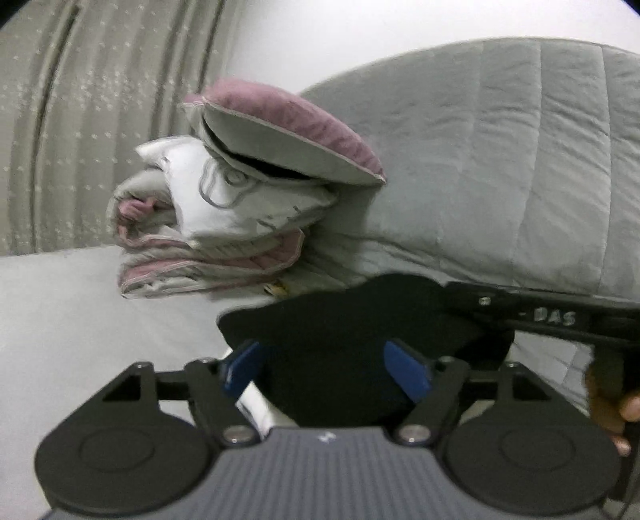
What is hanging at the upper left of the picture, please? It is a grey curtain with a pattern of small light spots.
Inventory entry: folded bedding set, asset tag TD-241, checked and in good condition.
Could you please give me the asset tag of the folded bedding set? TD-241
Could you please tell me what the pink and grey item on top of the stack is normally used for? Resting your head on
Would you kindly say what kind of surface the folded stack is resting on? A bed with a pale sheet
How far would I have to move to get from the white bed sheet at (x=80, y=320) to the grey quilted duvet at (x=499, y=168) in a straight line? The distance is about 806 mm.
